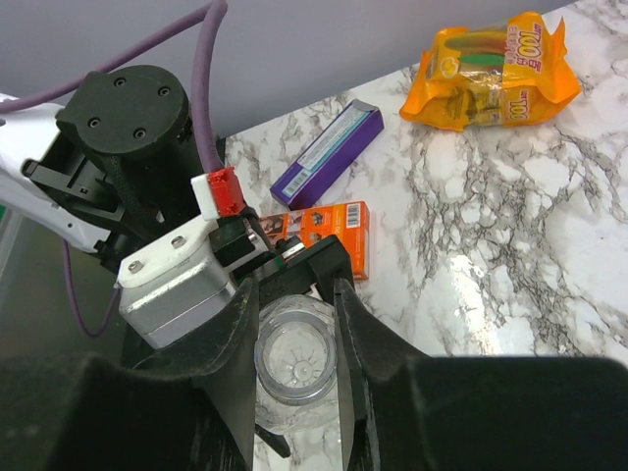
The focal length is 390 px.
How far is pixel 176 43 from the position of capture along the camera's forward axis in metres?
0.589

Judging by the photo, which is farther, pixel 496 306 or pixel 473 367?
pixel 496 306

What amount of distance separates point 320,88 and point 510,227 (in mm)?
408

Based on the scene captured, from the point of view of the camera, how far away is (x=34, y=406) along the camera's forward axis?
0.104 feet

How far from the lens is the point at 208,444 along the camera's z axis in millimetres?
65

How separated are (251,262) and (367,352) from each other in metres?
0.128

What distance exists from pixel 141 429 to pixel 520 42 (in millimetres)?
546

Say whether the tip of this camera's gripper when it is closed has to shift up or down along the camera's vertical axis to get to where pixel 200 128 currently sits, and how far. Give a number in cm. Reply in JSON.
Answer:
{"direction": "up", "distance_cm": 7.1}

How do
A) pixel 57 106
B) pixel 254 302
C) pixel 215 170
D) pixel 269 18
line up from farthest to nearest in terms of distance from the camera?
pixel 269 18
pixel 57 106
pixel 215 170
pixel 254 302

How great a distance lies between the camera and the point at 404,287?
0.452 m

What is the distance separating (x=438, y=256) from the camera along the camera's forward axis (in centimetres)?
45.3

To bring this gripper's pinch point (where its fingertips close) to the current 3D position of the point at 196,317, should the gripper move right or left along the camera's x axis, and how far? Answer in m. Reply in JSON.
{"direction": "left", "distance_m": 0.043}

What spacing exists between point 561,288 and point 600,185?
12.9cm

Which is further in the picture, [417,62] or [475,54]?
[417,62]

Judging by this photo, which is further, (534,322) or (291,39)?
(291,39)

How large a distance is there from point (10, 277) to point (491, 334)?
0.754 meters

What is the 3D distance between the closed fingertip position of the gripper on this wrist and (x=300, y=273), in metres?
0.067

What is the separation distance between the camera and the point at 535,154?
0.463 m

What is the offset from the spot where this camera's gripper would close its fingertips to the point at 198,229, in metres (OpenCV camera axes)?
(-0.043, -0.023, 0.012)

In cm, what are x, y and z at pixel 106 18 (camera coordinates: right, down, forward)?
(-30.3, -31.7, 54.9)

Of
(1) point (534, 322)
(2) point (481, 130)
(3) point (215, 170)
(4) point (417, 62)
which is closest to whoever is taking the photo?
(3) point (215, 170)

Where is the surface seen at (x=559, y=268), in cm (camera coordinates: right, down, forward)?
(25.3, 3.2, 39.6)

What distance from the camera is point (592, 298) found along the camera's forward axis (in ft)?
1.224

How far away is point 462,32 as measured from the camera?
49.9cm

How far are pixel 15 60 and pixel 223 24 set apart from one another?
33.3 centimetres

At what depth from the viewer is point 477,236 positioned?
0.446m

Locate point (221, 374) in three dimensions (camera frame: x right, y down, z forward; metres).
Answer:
(-0.018, 0.025, 0.071)
